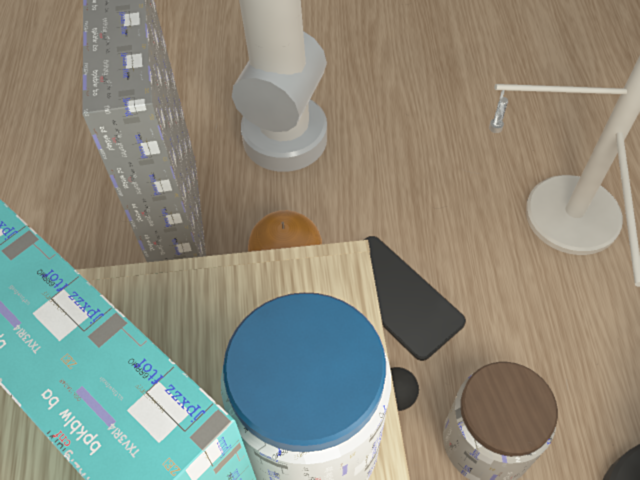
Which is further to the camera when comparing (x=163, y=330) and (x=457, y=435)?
(x=457, y=435)

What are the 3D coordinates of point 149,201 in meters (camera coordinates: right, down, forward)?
(-0.153, -0.034, 0.619)

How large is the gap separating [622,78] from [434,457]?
59.4cm

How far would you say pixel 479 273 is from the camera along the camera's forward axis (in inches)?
30.73

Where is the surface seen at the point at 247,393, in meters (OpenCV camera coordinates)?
(-0.035, 0.075, 0.338)

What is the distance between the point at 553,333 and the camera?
739 millimetres

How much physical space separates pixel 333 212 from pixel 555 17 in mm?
478

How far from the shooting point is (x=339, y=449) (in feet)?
1.12

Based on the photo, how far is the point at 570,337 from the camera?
73.6 cm

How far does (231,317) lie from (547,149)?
21.23 inches

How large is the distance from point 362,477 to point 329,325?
0.376 ft

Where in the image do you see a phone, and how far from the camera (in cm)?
[411,304], 75.1 cm

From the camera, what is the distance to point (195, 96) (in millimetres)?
937

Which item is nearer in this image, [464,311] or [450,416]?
[450,416]

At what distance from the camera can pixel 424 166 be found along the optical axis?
865 millimetres

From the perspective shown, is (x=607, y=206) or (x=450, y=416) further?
(x=607, y=206)

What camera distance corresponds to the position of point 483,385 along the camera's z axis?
599 mm

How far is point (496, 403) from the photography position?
0.59 m
